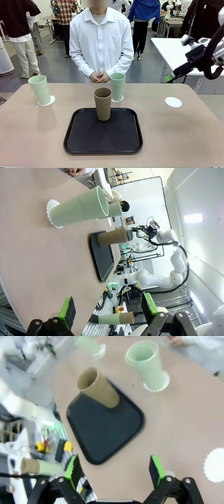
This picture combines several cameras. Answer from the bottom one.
The tan cup at pixel (101, 389) lies at roughly 367 millimetres from the camera.
The z-distance from the camera to the tray at pixel (101, 430) is 466 millimetres.
Weighing point (86, 380) against point (83, 483) for camera distance, the nearer is point (86, 380).
Comparing point (86, 418) and point (60, 360), the more distant object is point (60, 360).
The distance between the camera and point (92, 379) comes out to 405 millimetres.
Between point (62, 430) and point (86, 413), the one lying at greater depth is point (62, 430).
